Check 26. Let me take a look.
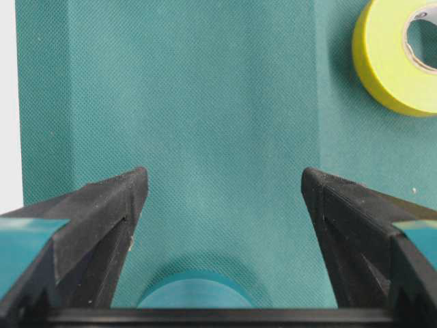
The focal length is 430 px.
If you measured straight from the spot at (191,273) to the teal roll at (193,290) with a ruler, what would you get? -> ~0.9 centimeters
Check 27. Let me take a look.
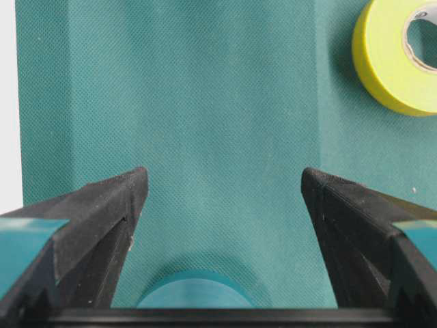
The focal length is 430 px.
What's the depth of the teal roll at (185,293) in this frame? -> ~22.4 centimeters
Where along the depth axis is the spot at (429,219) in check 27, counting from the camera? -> ~10.1 centimeters
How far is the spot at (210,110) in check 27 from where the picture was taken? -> ~22.8 centimeters
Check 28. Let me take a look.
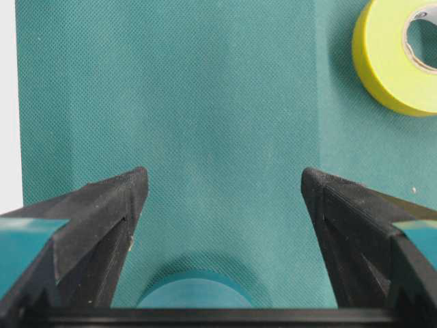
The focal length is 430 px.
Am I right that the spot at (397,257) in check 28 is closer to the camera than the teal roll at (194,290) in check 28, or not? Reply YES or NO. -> YES
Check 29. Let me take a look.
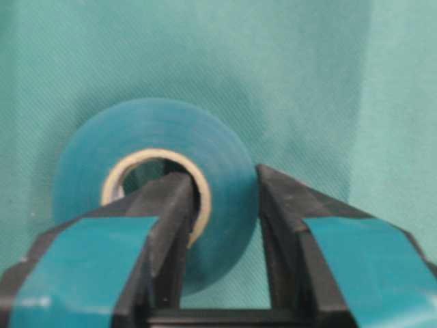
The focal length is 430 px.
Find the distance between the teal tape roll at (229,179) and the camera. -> ~13.4 centimeters
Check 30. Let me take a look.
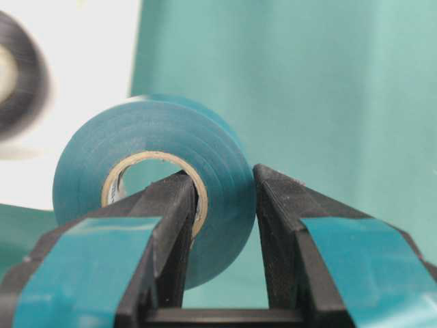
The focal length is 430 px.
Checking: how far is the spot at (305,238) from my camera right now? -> ~8.4 centimeters
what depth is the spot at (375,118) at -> ~26.7 centimeters
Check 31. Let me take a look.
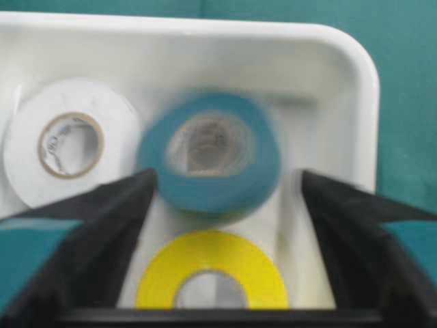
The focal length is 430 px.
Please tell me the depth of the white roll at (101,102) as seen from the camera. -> ~22.4 centimeters
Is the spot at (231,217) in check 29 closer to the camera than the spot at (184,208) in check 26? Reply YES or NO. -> YES
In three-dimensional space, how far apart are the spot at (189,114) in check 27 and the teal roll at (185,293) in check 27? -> ~9.3 centimeters
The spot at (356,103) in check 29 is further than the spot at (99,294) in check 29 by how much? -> ~9.0 centimeters
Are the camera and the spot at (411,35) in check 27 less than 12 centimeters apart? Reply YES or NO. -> NO
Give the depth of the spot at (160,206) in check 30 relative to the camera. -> ~10.3 centimeters
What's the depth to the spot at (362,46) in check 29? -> ~15.8 centimeters
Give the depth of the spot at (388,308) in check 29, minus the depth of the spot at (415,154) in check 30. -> -20.1 centimeters
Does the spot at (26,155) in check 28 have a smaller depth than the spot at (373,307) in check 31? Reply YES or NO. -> NO
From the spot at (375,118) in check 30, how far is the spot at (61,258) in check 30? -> ~23.2 centimeters
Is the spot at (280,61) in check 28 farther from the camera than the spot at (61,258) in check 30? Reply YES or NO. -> YES
